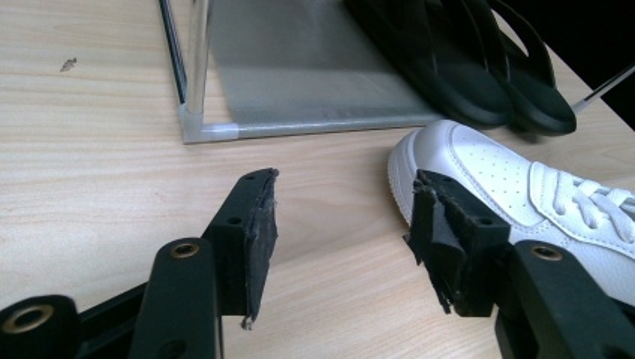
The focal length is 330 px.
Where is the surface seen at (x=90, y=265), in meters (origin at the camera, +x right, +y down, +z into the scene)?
(-0.111, 0.042, 0.158)

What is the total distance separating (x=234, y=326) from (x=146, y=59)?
0.201m

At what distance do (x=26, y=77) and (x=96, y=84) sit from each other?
3.7cm

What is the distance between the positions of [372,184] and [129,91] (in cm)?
18.4

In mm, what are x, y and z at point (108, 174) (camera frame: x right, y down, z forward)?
(-120, -3, 185)

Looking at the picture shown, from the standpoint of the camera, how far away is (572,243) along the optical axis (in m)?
0.175

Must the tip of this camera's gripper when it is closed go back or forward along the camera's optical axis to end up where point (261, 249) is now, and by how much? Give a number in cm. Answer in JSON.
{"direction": "back", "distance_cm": 3.2}

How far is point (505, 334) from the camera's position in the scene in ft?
0.222

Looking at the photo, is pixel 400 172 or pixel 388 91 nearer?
pixel 400 172

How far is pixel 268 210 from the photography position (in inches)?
3.48

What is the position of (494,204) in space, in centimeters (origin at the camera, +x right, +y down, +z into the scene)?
(10.5, 1.4, 19.2)

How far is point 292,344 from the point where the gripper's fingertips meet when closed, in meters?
0.099

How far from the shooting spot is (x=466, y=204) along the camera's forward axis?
0.082 m

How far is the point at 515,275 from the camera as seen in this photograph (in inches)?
2.59

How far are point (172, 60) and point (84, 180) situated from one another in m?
0.111

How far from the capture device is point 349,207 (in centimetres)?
23.0

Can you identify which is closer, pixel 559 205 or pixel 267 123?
pixel 559 205

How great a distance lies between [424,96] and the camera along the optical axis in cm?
31.7

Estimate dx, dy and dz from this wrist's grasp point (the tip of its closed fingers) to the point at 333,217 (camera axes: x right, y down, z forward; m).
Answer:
(0.001, 0.018, 0.107)

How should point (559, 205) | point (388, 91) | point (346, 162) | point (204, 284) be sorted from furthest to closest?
point (388, 91) → point (346, 162) → point (559, 205) → point (204, 284)

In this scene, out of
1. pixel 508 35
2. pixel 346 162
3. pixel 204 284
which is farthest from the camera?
pixel 508 35

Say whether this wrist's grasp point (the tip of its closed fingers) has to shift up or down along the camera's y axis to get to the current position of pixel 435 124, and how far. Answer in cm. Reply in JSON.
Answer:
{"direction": "up", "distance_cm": 4.6}

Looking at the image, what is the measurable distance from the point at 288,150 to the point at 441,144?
10.6cm

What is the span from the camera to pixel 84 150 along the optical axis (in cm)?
18.8

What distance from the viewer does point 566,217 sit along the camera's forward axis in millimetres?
180

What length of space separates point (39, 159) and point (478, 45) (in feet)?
1.269

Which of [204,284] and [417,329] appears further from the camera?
[417,329]
